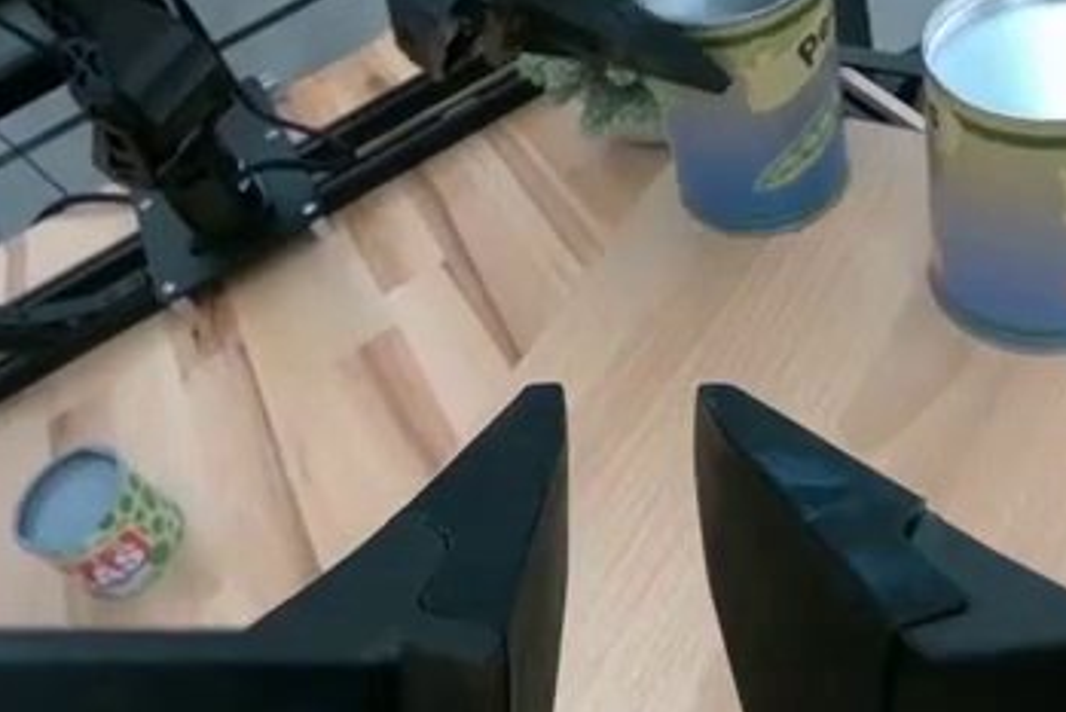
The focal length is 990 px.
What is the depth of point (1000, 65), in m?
0.263
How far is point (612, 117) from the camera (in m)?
0.589
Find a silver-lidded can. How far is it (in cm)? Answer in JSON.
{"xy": [99, 521], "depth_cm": 50.1}
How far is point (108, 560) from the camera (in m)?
0.512
